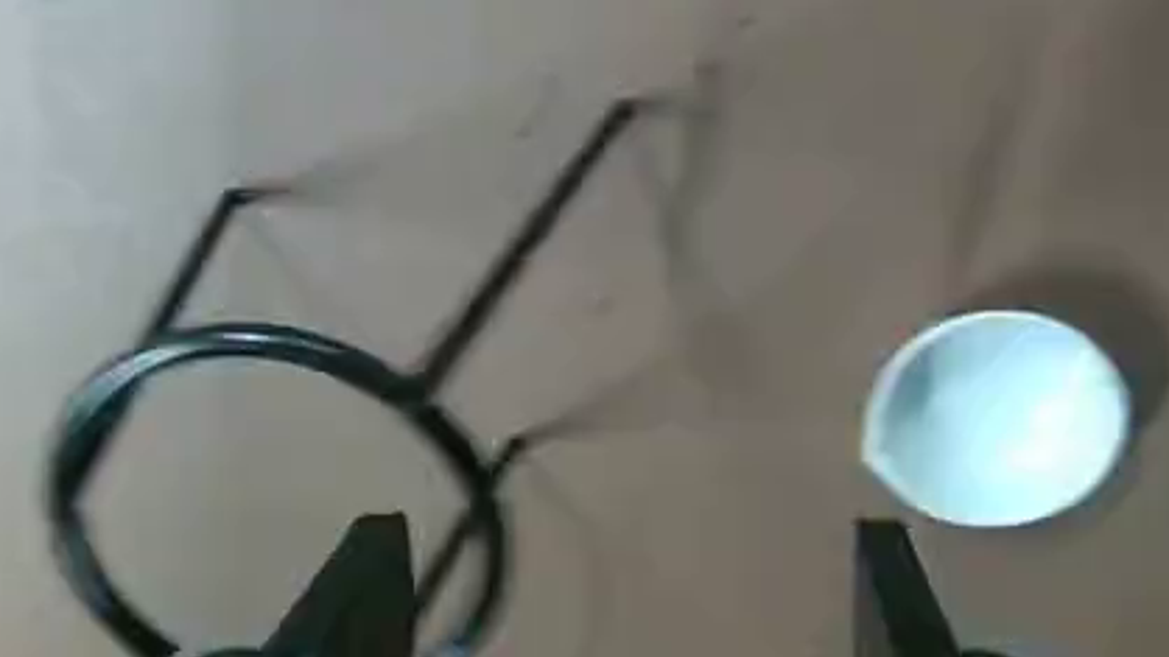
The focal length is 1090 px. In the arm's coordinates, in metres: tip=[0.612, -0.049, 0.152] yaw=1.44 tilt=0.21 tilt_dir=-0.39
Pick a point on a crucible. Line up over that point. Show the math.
Crucible: at (999, 417)
Spot straight below the gripper: (697, 205)
Offset right in the image ≈ 0.084 m
Offset up in the image ≈ -0.059 m
Image right, in the arm's axes = (cos(yaw), sin(yaw)) = (cos(1.44), sin(1.44)) = (0.130, 0.991)
Image up, in the arm's axes = (-sin(yaw), cos(yaw)) = (-0.991, 0.130)
Move = offset right · image right + offset up · image up = 0.084 · (0.130, 0.991) + (-0.059) · (-0.991, 0.130) = (0.069, 0.076) m
Target = tip + move = (0.612, -0.049) + (0.069, 0.076) = (0.681, 0.027) m
Length of the move = √(0.069² + 0.076²) = 0.103 m
Lined up to begin with (within 0.02 m)? 0.103 ≥ 0.02, so no
